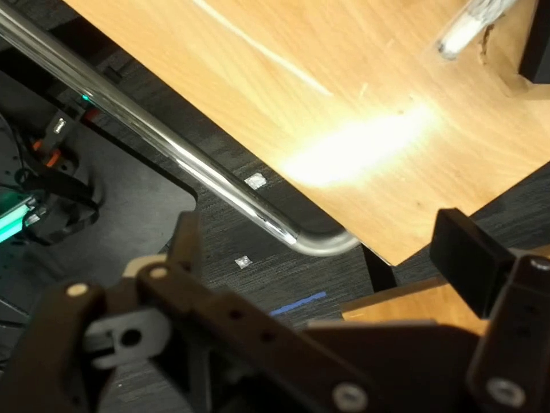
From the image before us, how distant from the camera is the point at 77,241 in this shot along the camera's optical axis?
561mm

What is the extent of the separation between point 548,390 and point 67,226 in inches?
20.78

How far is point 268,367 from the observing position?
0.075m

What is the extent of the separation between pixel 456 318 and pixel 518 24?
526 mm

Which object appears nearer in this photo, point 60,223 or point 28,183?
point 28,183

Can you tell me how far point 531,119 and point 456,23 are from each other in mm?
127

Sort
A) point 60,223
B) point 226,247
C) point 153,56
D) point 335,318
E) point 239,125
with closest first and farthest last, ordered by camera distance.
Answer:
point 153,56
point 239,125
point 60,223
point 226,247
point 335,318

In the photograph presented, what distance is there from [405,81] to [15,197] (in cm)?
46.9

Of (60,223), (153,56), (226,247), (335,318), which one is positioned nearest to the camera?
(153,56)

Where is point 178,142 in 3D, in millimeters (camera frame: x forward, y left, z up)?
(353, 82, 54)

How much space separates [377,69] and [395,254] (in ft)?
0.560

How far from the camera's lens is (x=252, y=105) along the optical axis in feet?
1.015

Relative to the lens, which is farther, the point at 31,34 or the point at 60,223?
the point at 60,223

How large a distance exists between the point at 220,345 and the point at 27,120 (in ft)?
1.590

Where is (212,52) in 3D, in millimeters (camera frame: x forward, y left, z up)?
(289, 43, 106)

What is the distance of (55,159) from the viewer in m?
0.473

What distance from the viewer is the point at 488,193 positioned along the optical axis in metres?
0.349

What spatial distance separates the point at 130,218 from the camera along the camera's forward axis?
54.3 centimetres

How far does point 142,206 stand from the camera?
0.534 m

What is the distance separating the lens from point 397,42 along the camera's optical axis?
285 millimetres

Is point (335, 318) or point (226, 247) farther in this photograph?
point (335, 318)

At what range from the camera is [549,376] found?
0.248 ft

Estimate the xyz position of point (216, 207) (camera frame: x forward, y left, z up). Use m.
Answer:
(1.487, 0.210, -0.003)
